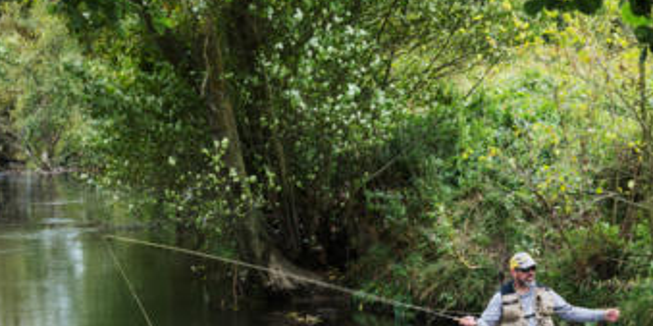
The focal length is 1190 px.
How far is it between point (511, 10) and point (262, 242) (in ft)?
16.6

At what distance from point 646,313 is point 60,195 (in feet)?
97.0

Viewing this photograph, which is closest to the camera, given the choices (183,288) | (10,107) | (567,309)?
(567,309)

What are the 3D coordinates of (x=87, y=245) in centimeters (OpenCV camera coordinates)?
(-528, 183, 2604)

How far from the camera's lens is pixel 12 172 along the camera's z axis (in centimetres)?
5543

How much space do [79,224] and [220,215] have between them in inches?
562

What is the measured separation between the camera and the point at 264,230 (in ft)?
59.9

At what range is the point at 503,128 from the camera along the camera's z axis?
1701cm

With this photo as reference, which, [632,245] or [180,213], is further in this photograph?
[180,213]

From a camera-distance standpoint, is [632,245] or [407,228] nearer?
[632,245]

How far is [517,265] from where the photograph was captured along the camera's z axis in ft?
35.1

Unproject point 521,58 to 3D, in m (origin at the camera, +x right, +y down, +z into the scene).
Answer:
(2.88, -1.54, 17.82)

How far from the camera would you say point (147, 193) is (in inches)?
729

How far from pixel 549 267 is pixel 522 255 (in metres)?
4.79

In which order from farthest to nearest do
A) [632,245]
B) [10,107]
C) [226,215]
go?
1. [10,107]
2. [226,215]
3. [632,245]

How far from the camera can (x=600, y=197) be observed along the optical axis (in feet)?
46.7

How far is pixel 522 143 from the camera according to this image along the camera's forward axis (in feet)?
49.4

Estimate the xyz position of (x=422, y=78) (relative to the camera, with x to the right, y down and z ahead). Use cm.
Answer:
(143, -126, 1784)

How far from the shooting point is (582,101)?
1456 cm

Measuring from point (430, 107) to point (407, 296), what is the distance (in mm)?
2751

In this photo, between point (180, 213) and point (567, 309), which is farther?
point (180, 213)

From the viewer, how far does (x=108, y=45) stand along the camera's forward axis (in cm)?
1939

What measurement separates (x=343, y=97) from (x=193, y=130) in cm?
294
